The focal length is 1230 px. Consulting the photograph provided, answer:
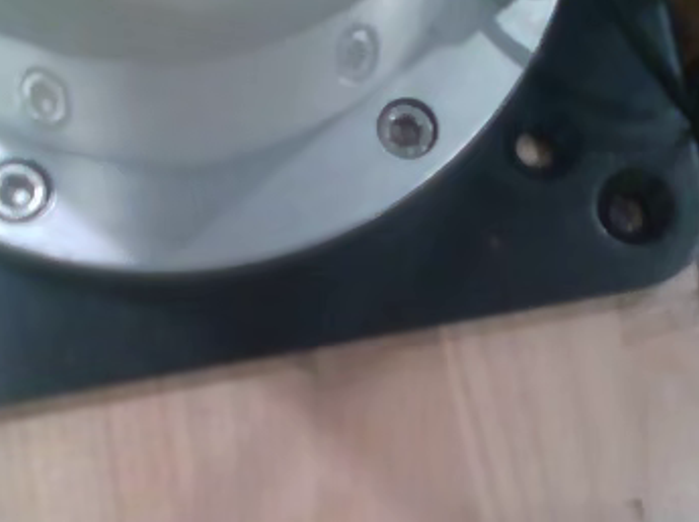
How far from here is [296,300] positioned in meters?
0.165

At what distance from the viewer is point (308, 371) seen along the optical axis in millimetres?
186

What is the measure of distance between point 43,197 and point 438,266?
53mm

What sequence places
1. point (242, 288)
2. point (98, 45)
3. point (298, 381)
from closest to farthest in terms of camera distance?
point (98, 45) → point (242, 288) → point (298, 381)

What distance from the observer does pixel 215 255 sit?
0.164 meters

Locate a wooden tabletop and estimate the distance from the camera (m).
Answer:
[404,516], 0.183 m

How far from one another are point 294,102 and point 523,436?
8.5 centimetres

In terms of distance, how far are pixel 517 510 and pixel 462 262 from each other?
3.9cm

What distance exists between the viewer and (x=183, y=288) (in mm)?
165

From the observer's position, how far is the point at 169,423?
183 millimetres

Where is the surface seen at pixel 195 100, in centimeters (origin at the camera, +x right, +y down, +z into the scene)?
(-1.4, -1.5, 11.4)

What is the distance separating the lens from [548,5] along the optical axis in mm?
163

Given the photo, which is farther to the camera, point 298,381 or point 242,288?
point 298,381

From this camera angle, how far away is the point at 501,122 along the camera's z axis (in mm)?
173

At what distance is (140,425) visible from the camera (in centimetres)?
18.2

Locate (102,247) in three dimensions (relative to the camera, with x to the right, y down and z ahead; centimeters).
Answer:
(-3.2, -0.2, 16.3)

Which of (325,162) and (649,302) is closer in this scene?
(325,162)

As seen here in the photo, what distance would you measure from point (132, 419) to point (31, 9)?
9.8 centimetres
